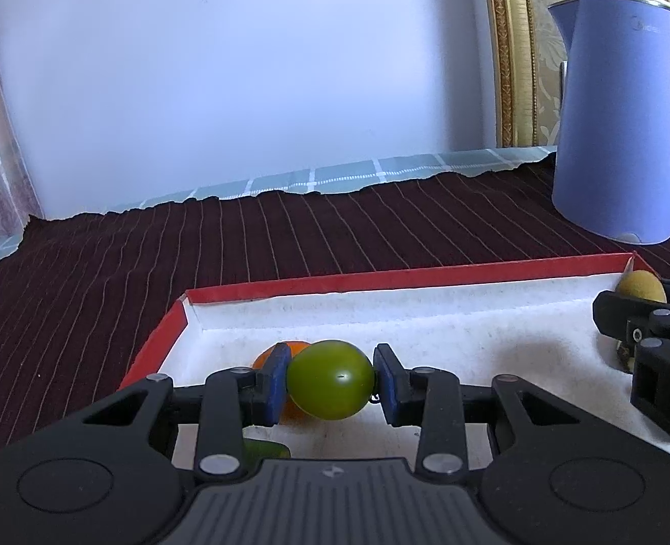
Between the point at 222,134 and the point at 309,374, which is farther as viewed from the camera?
the point at 222,134

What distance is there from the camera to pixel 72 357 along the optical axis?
0.821 feet

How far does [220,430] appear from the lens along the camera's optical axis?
72 mm

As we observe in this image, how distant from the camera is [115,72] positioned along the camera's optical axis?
2.233 feet

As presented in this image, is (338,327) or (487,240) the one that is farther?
(487,240)

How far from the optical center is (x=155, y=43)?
0.645 m

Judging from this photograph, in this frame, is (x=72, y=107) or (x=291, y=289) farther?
(x=72, y=107)

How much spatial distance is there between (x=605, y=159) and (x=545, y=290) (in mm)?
159

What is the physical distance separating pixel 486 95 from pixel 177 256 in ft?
2.000

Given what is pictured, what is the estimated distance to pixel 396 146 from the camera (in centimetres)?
74.7

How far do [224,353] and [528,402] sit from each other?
0.641 feet

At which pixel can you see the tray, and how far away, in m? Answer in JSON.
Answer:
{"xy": [387, 281], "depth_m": 0.233}

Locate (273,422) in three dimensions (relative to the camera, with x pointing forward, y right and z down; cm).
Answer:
(10.4, -1.8, 4.4)

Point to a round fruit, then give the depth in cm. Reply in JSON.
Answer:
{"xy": [331, 379], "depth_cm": 12.8}

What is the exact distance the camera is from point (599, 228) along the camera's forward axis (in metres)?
0.297

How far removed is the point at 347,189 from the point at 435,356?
0.941 ft

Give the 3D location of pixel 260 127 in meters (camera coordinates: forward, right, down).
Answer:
(0.746, -0.155, -0.302)

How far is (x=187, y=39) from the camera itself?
64.2 centimetres

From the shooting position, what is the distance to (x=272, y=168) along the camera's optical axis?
79.6 centimetres
